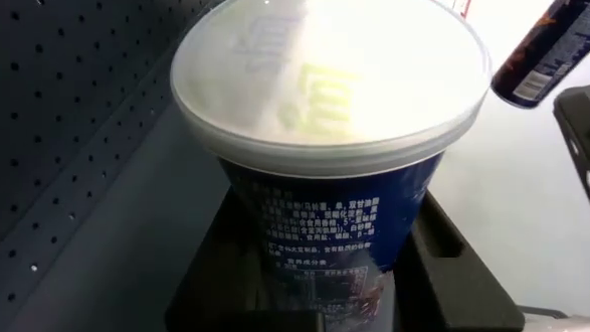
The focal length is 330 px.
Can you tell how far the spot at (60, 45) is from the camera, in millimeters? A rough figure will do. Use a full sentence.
The photo places the spot at (60, 45) at a depth of 285mm.
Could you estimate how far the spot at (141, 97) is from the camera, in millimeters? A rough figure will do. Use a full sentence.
The spot at (141, 97) appears at a camera distance of 385mm.
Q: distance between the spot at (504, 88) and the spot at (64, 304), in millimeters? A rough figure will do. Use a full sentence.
The estimated distance from the spot at (64, 304) to the spot at (504, 88) is 528mm.
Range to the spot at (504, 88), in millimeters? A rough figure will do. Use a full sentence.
The camera sees the spot at (504, 88) at a depth of 420mm.
